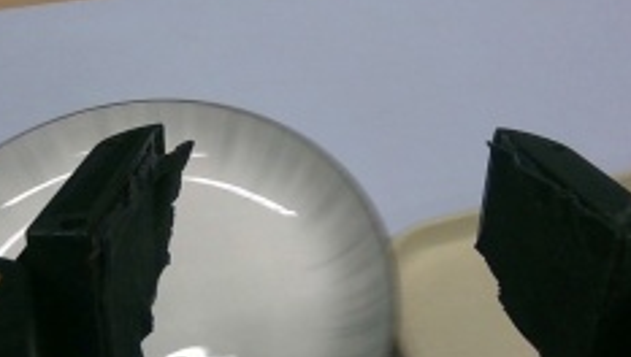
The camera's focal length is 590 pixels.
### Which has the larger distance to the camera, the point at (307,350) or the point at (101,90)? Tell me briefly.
The point at (101,90), it's more distant.

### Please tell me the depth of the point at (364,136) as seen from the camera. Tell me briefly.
That's 0.303 meters.

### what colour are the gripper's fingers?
they're black, or a very dark shade close to it.

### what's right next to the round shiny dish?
a beige tray-like item with a rounded corner sits just to the right of it.

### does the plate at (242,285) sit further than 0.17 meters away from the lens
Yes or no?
yes

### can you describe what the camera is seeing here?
two dark gripper fingers with ragged inner edges reach in from the left and right. below them are a round, glossy greyish dish and part of a beige tray-like item, both on a pale bluish surface. the round dish has bright curved reflections on it and nothing obvious inside.

